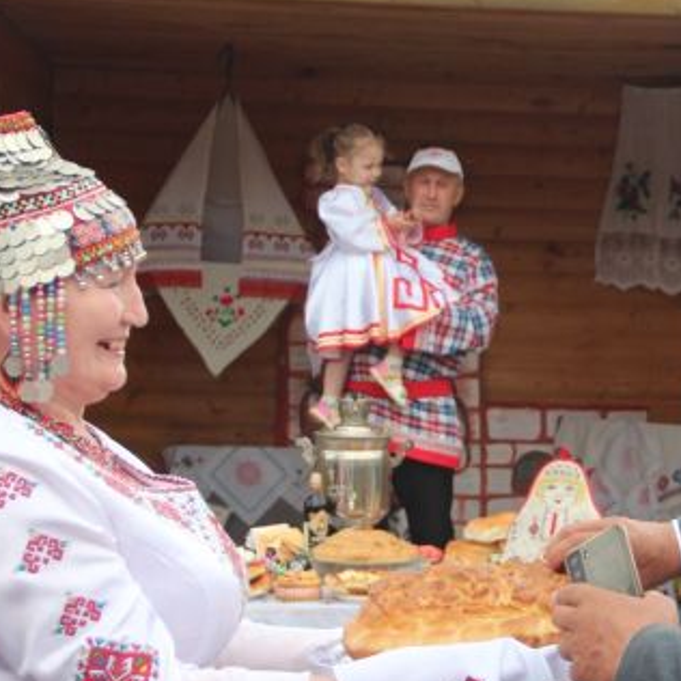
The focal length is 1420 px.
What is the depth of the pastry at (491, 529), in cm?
560.5
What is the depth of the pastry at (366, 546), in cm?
478.5
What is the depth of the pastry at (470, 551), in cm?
535.9
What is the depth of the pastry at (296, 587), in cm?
469.1
